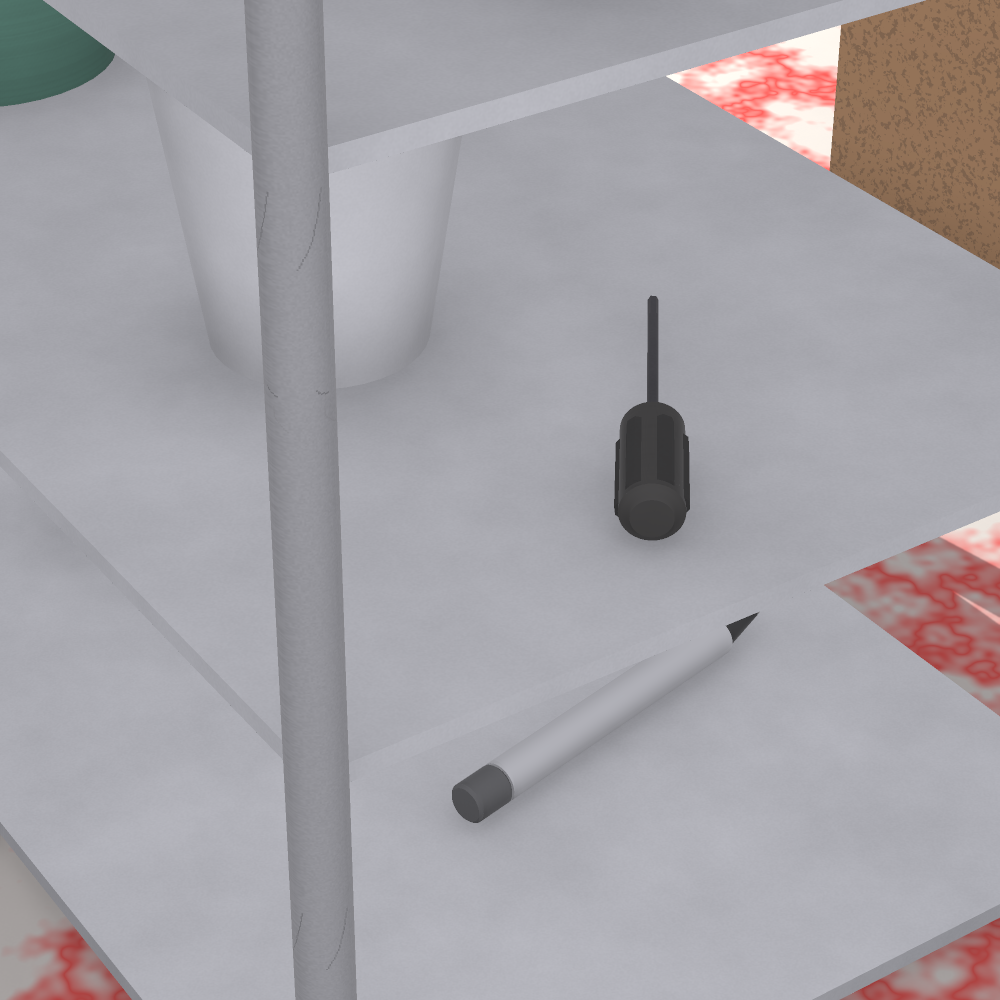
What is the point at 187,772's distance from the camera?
2.784 ft

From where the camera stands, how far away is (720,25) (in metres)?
0.575

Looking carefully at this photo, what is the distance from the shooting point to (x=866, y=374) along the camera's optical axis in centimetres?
75.4

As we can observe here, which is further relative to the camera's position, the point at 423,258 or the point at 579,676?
the point at 423,258

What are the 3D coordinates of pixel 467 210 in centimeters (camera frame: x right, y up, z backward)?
(-1.0, 9.0, -83.7)

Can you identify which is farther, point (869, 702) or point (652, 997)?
point (869, 702)

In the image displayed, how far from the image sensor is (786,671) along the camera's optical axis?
89.4 centimetres

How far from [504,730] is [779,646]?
0.339ft

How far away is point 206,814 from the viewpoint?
2.729 feet

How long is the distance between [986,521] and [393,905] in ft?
0.981

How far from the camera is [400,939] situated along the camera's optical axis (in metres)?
0.785

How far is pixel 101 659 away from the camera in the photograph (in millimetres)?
898

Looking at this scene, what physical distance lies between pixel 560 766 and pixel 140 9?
340mm

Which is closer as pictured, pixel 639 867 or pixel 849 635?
pixel 639 867

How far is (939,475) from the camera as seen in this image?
0.711 metres

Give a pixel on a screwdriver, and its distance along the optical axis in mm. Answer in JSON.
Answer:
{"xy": [652, 457], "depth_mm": 684}

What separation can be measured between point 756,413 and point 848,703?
0.175 meters

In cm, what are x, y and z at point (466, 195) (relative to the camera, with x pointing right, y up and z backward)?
(-1.1, 9.6, -84.5)
